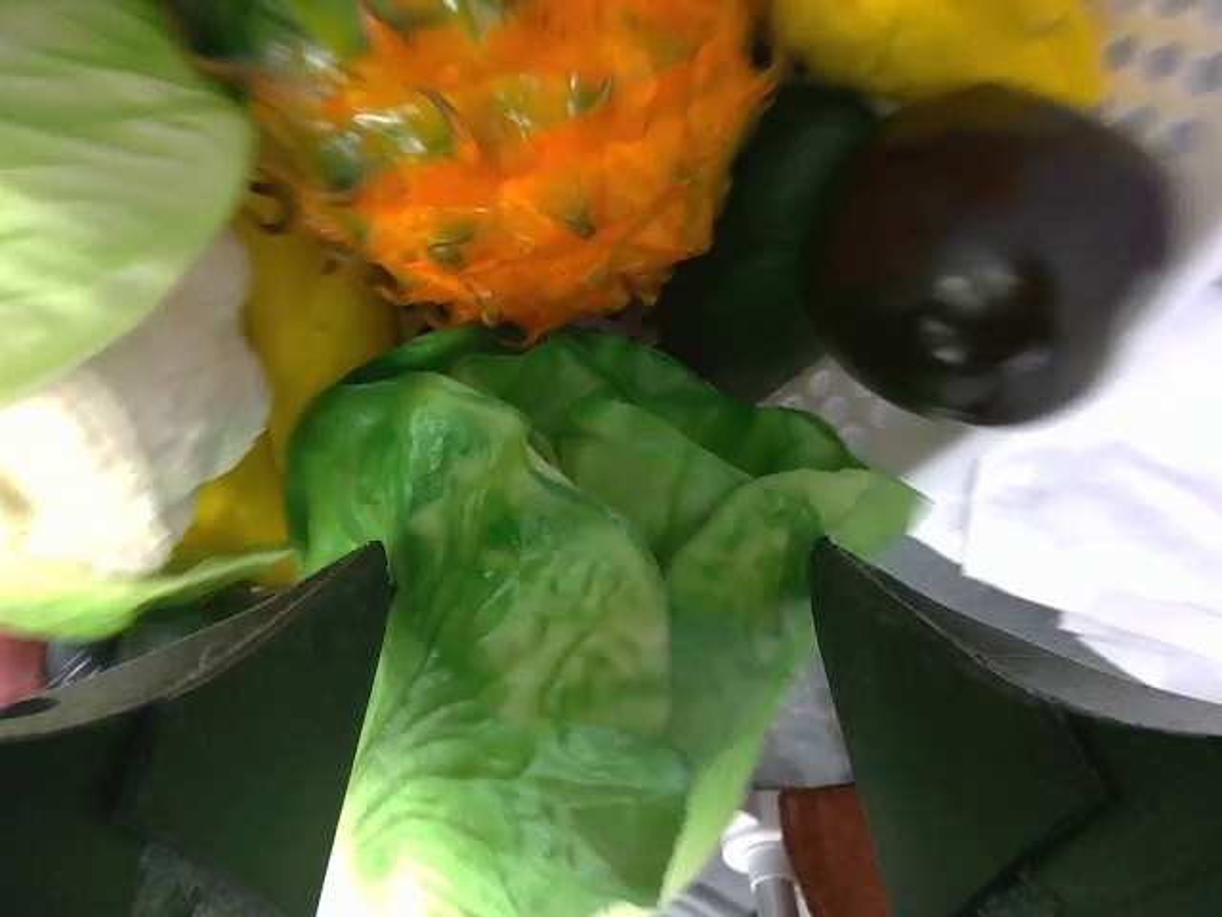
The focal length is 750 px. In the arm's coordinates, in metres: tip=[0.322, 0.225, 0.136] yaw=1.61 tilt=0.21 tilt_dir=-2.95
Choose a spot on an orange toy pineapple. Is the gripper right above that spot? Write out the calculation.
Orange toy pineapple: pixel (516, 151)
Spot straight below the gripper: (598, 564)
Gap right in the image ≈ -0.012 m
Gap up in the image ≈ 0.076 m
Image right, in the arm's axes = (cos(yaw), sin(yaw)) = (cos(1.61), sin(1.61)) = (-0.039, 0.999)
Image up, in the arm's axes = (-sin(yaw), cos(yaw)) = (-0.999, -0.039)
Move = gap right · image right + gap up · image up = -0.012 · (-0.039, 0.999) + 0.076 · (-0.999, -0.039) = (-0.075, -0.015) m
Target = tip + move = (0.322, 0.225) + (-0.075, -0.015) = (0.247, 0.210) m
Distance to move = √((-0.075)² + (-0.015)²) = 0.076 m
Lined up (within 0.02 m)? 0.076 ≥ 0.02, so no
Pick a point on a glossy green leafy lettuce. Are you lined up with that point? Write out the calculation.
Glossy green leafy lettuce: pixel (535, 667)
Spot straight below the gripper: (598, 564)
Gap right in the image ≈ -0.009 m
Gap up in the image ≈ 0.006 m (measured parallel to the ground, though from here the point appears below the landing spot)
Image right, in the arm's axes = (cos(yaw), sin(yaw)) = (cos(1.61), sin(1.61)) = (-0.039, 0.999)
Image up, in the arm's axes = (-sin(yaw), cos(yaw)) = (-0.999, -0.039)
Move = gap right · image right + gap up · image up = -0.009 · (-0.039, 0.999) + 0.006 · (-0.999, -0.039) = (-0.006, -0.009) m
Target = tip + move = (0.322, 0.225) + (-0.006, -0.009) = (0.316, 0.216) m
Distance to move = √((-0.006)² + (-0.009)²) = 0.011 m
Lined up (within 0.02 m)? 0.011 < 0.02, so yes
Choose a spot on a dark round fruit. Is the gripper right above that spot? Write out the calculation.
Dark round fruit: pixel (982, 249)
Spot straight below the gripper: (598, 564)
Gap right in the image ≈ 0.067 m
Gap up in the image ≈ 0.057 m
Image right, in the arm's axes = (cos(yaw), sin(yaw)) = (cos(1.61), sin(1.61)) = (-0.039, 0.999)
Image up, in the arm's axes = (-sin(yaw), cos(yaw)) = (-0.999, -0.039)
Move = gap right · image right + gap up · image up = 0.067 · (-0.039, 0.999) + 0.057 · (-0.999, -0.039) = (-0.060, 0.065) m
Target = tip + move = (0.322, 0.225) + (-0.060, 0.065) = (0.262, 0.290) m
Distance to move = √((-0.060)² + 0.065²) = 0.088 m
Lined up (within 0.02 m)? 0.088 ≥ 0.02, so no
